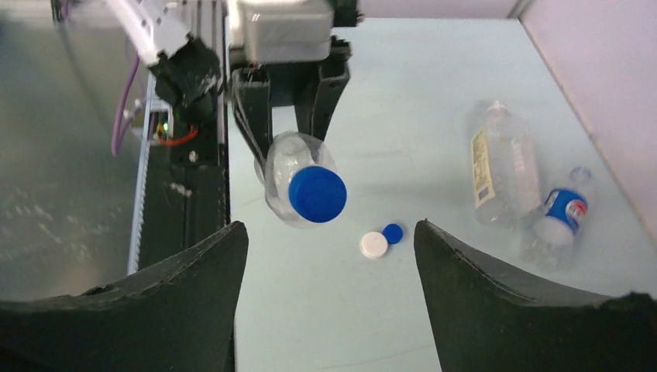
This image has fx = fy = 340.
toward the white cap at 373,240, the camera-relative depth direction for the blue cap at 318,189: farther
Best lateral move for the gripper to line up with the white cap at 373,240: right.
